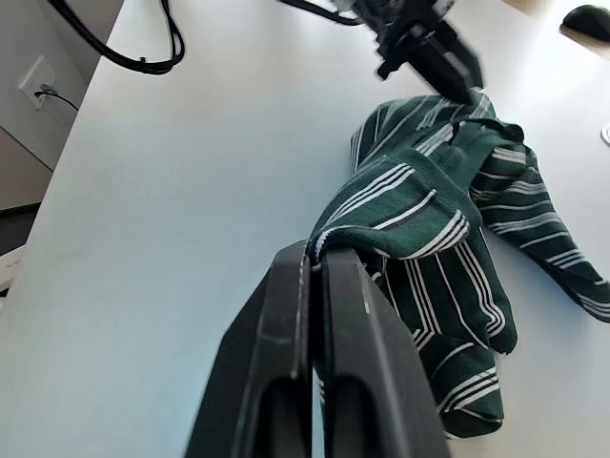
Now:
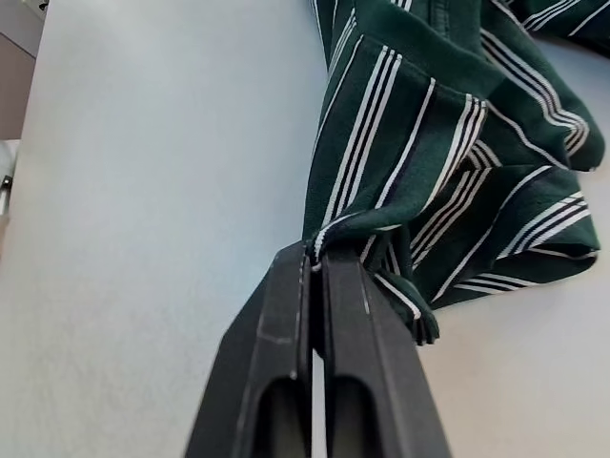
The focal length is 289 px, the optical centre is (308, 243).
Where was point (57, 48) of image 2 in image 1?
[64, 199]
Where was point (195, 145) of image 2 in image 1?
[196, 338]
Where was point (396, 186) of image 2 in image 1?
moved
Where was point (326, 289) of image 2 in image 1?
on the gripper
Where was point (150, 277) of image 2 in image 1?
out of view
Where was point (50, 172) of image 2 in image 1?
[32, 346]
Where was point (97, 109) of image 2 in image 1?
[98, 278]
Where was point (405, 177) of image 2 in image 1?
moved
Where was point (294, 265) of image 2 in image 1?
on the gripper
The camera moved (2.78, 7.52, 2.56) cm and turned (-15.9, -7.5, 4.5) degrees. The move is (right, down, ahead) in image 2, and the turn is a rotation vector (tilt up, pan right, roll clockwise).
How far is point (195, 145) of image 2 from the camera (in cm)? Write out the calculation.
In image 1: (196, 338)
Lens distortion: small
Corrected for the turn = (196, 338) rotated by (15.9, 7.5, -4.5) degrees = (246, 259)
Shift in y = 259 - 145 = 114 px
Pixels from centre = 259 - 243 = 16 px
Depth = (focal length * move down - pixels from centre * move ahead) / shift = (289 * 7.52 - 16 * 2.56) / 114 = (2173.28 - 40.96) / 114 = 2132.32 / 114 = 18.7 cm
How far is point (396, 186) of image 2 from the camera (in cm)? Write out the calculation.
In image 1: it moved, so can't triangulate
Estimated depth: about 10.6 cm
